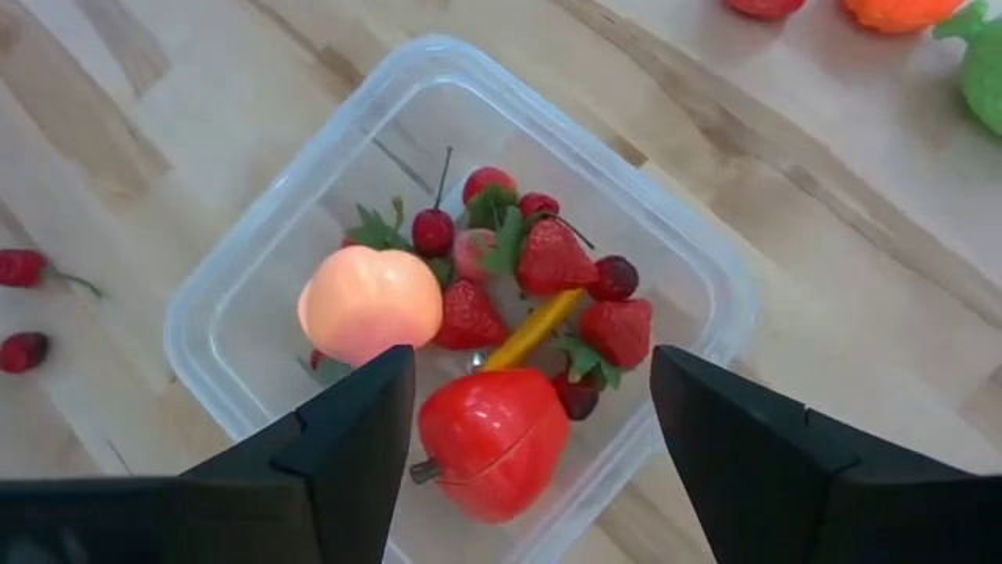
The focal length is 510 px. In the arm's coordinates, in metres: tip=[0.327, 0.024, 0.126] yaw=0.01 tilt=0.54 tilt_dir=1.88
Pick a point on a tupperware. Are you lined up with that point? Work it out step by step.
Tupperware: pixel (436, 101)
Where the gripper would land: (568, 365)
Gap right in the picture: about -0.068 m
Gap up in the picture: about 0.138 m
Picture right, in the arm's axes = (cos(yaw), sin(yaw)) = (cos(0.01), sin(0.01)) = (1.000, 0.010)
Picture up, in the arm's axes = (-sin(yaw), cos(yaw)) = (-0.010, 1.000)
Move = gap right * picture right + gap up * picture up = -0.068 * (1.000, 0.010) + 0.138 * (-0.010, 1.000) = (-0.069, 0.137) m
New position = tip + move = (0.327, 0.024) + (-0.069, 0.137) = (0.258, 0.161) m
Length of the move = sqrt((-0.069)^2 + 0.137^2) = 0.153 m
Lined up (within 0.02 m)? 0.153 >= 0.02, so no
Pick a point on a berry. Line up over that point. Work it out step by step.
Berry: pixel (614, 287)
Where the gripper would land: (568, 365)
Gap right in the picture: about 0.020 m
Gap up in the picture: about 0.033 m
Picture right, in the arm's axes = (cos(yaw), sin(yaw)) = (cos(0.01), sin(0.01)) = (1.000, 0.010)
Picture up, in the arm's axes = (-sin(yaw), cos(yaw)) = (-0.010, 1.000)
Move = gap right * picture right + gap up * picture up = 0.020 * (1.000, 0.010) + 0.033 * (-0.010, 1.000) = (0.020, 0.033) m
New position = tip + move = (0.327, 0.024) + (0.020, 0.033) = (0.347, 0.057) m
Length of the move = sqrt(0.020^2 + 0.033^2) = 0.039 m
Lined up before the move (within 0.02 m)? 0.039 >= 0.02, so no
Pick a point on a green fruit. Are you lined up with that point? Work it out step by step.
Green fruit: pixel (965, 25)
Where the gripper would land: (568, 365)
Gap right in the picture: about 0.176 m
Gap up in the picture: about 0.148 m
Picture right, in the arm's axes = (cos(yaw), sin(yaw)) = (cos(0.01), sin(0.01)) = (1.000, 0.010)
Picture up, in the arm's axes = (-sin(yaw), cos(yaw)) = (-0.010, 1.000)
Move = gap right * picture right + gap up * picture up = 0.176 * (1.000, 0.010) + 0.148 * (-0.010, 1.000) = (0.175, 0.150) m
New position = tip + move = (0.327, 0.024) + (0.175, 0.150) = (0.502, 0.174) m
Length of the move = sqrt(0.175^2 + 0.150^2) = 0.230 m
Lined up (within 0.02 m)? 0.230 >= 0.02, so no
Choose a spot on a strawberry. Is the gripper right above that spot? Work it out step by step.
Strawberry: pixel (475, 329)
Where the gripper would land: (568, 365)
Gap right in the picture: about -0.040 m
Gap up in the picture: about 0.014 m
Picture right, in the arm's axes = (cos(yaw), sin(yaw)) = (cos(0.01), sin(0.01)) = (1.000, 0.010)
Picture up, in the arm's axes = (-sin(yaw), cos(yaw)) = (-0.010, 1.000)
Move = gap right * picture right + gap up * picture up = -0.040 * (1.000, 0.010) + 0.014 * (-0.010, 1.000) = (-0.040, 0.014) m
New position = tip + move = (0.327, 0.024) + (-0.040, 0.014) = (0.287, 0.038) m
Length of the move = sqrt((-0.040)^2 + 0.014^2) = 0.042 m
Lined up (within 0.02 m)? 0.042 >= 0.02, so no
